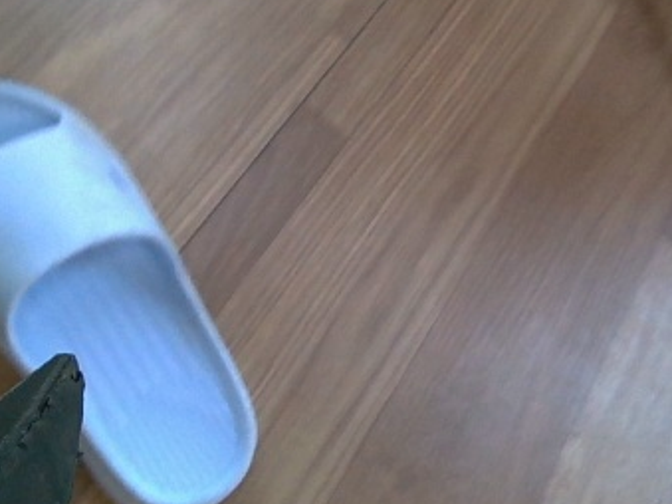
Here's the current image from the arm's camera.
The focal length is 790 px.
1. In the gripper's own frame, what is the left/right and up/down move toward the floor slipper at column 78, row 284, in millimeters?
Move 140 mm left and 157 mm down.
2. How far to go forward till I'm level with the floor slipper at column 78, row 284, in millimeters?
About 239 mm, forward only.
